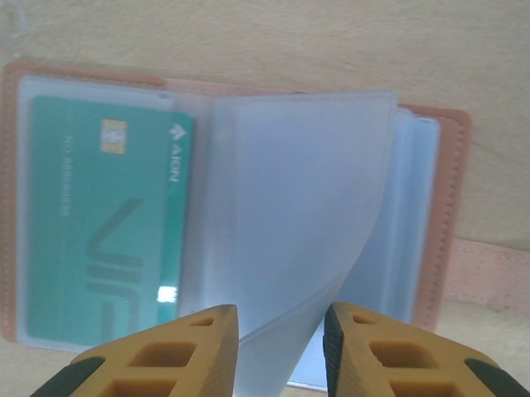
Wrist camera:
**Question:** Which vertical edge of the picture, right or left, is nearest to the teal credit card at pixel (x=102, y=231)?
**Answer:** left

**Question:** Using clock directions with 12 straight ahead, is the card holder at pixel (x=448, y=205) nearer 3 o'clock or 9 o'clock for someone behind the camera facing the same way?
**Answer:** 3 o'clock

